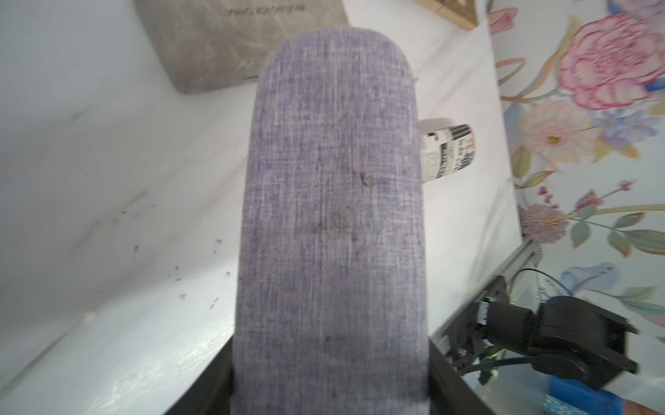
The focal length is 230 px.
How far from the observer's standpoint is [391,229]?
2.71 inches

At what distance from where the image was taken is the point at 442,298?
1.105 feet

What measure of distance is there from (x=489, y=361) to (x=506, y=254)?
0.205m

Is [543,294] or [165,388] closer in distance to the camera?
[165,388]

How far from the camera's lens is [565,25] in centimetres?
46.2

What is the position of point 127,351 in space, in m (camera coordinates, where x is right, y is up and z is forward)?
(-0.123, -0.085, 0.142)

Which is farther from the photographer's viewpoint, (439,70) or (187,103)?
(439,70)

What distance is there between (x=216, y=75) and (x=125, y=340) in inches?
6.49

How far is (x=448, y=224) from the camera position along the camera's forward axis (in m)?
0.357

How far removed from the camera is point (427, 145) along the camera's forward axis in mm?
274

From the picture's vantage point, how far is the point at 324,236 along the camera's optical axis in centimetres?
6.7

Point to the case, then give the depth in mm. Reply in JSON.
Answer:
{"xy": [330, 216], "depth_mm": 68}

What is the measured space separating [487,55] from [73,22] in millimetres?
614

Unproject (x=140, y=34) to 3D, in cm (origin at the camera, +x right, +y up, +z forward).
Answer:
(-12.5, 10.4, 15.4)

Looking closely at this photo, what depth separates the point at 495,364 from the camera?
36.0 cm

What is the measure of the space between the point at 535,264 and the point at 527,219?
0.104 meters

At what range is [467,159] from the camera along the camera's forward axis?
339mm

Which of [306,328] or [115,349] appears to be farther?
[115,349]
